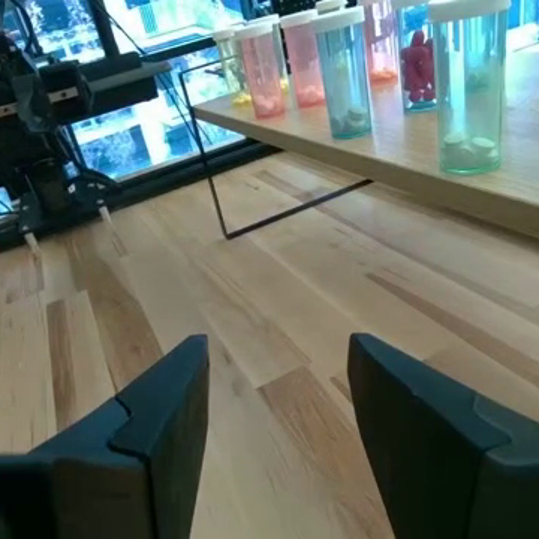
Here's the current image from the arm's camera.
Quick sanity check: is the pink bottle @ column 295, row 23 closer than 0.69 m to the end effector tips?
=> yep
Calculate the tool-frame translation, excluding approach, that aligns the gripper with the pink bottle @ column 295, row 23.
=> right 0.026 m; up 0.097 m
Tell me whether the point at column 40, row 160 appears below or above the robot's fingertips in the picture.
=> above
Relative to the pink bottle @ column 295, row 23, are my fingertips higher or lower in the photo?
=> lower
